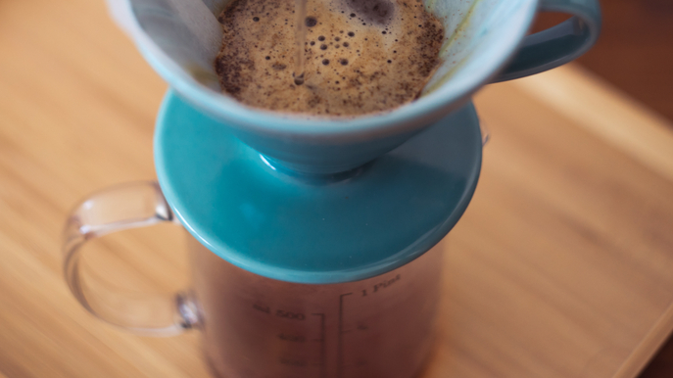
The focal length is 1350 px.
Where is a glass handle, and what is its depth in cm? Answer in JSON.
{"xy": [105, 293], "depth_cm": 44.5}
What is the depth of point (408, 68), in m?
0.380
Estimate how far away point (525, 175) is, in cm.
50.6
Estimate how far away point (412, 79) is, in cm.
37.7
